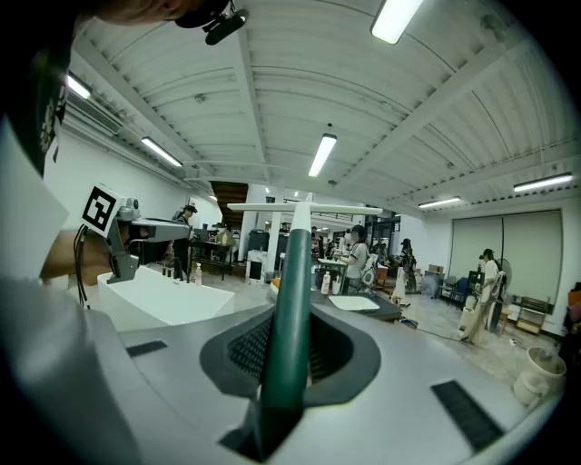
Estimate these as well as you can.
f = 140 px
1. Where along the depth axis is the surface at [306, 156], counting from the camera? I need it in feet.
8.3 ft.
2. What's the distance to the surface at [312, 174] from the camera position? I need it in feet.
8.5 ft.
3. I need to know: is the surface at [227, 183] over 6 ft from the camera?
Yes.
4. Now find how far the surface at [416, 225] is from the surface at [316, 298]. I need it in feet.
16.7 ft.
